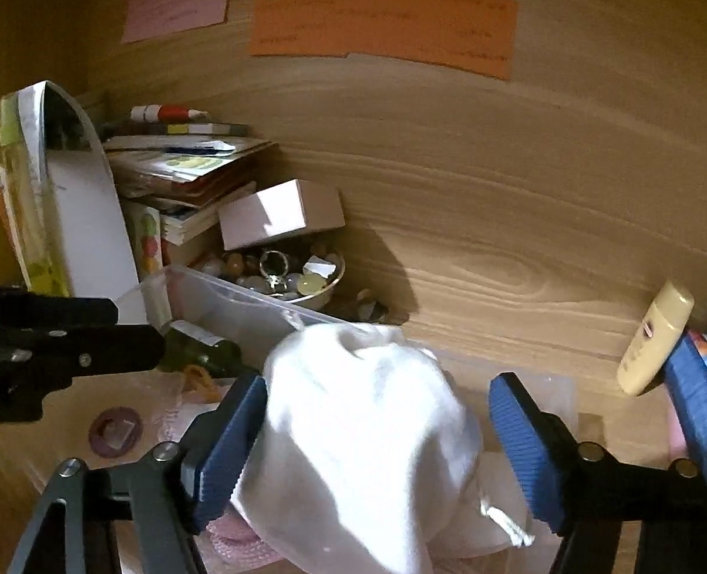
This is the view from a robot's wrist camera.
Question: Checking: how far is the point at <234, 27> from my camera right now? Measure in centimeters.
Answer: Approx. 24.3 centimeters.

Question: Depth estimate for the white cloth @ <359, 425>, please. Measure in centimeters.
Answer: Approx. 9.6 centimeters.

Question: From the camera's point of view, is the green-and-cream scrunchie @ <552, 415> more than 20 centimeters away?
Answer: Can't see any green-and-cream scrunchie.

